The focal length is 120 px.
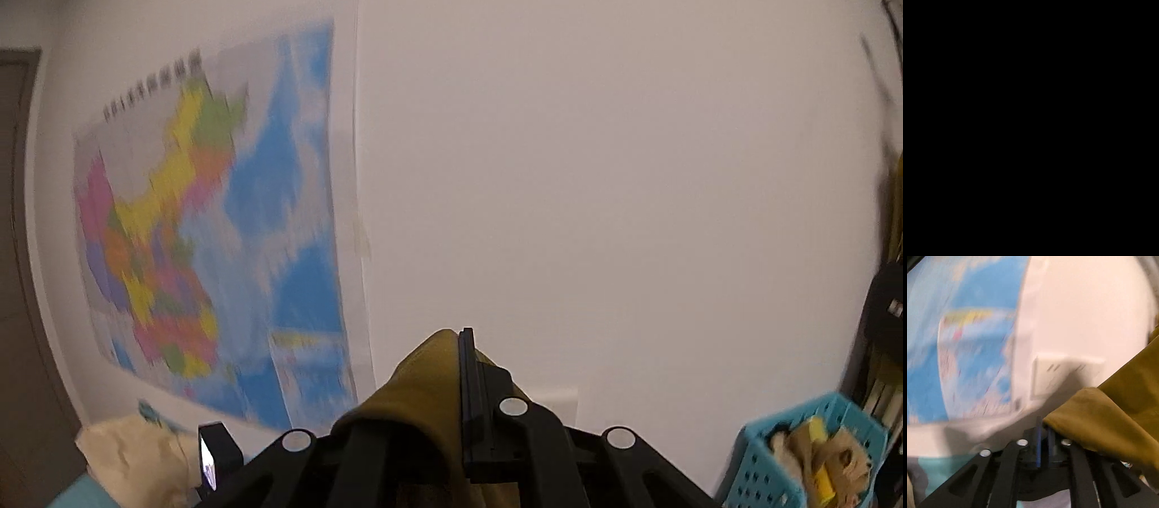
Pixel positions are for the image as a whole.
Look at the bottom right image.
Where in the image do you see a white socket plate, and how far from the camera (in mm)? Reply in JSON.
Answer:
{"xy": [1061, 376], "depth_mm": 267}

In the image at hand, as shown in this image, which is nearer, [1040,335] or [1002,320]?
[1002,320]

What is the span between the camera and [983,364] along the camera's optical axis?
18.3 cm

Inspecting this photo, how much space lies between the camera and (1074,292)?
20.1cm

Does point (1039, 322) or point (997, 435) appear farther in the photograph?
point (997, 435)

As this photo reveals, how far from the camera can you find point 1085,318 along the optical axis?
0.242 m

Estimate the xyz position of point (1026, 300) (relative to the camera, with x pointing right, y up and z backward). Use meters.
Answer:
(-0.014, 0.142, -0.173)

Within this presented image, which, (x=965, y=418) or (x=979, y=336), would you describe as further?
(x=965, y=418)

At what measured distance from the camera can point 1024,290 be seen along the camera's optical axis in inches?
6.43

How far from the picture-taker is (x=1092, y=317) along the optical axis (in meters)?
0.249

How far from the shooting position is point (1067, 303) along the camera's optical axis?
207 mm

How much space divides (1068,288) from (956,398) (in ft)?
1.011

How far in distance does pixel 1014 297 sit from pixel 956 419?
237mm

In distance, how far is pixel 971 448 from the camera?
22.1cm

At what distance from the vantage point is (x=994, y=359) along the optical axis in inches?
7.45

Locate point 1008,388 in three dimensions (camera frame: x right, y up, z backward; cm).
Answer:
(-4.5, -1.1, -21.9)

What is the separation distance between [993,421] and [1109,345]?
391 mm

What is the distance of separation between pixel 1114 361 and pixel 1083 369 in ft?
0.612

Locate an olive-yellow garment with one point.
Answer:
(1139,411)
